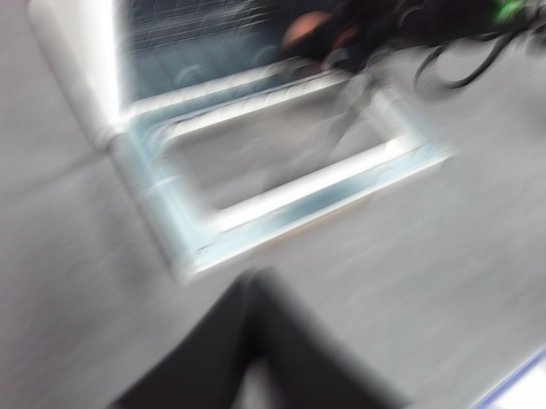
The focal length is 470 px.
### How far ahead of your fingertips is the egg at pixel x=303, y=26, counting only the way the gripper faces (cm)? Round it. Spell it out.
Thirty-eight centimetres

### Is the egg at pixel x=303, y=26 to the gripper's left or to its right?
Right

